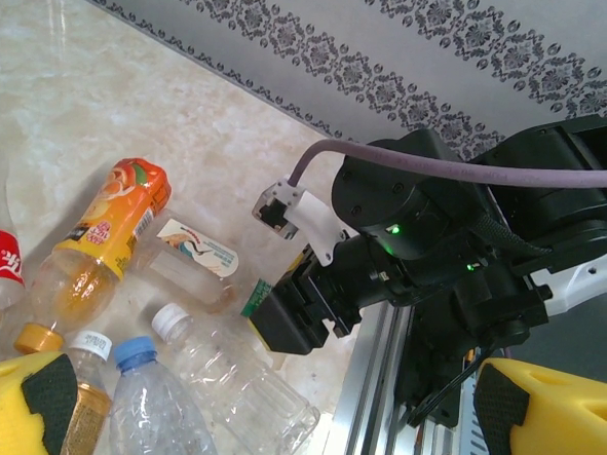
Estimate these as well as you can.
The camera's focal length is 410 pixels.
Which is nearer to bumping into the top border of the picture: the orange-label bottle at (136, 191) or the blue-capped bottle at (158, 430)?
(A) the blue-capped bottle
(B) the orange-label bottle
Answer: (B)
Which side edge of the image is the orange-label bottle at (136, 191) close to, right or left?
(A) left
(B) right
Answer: (A)
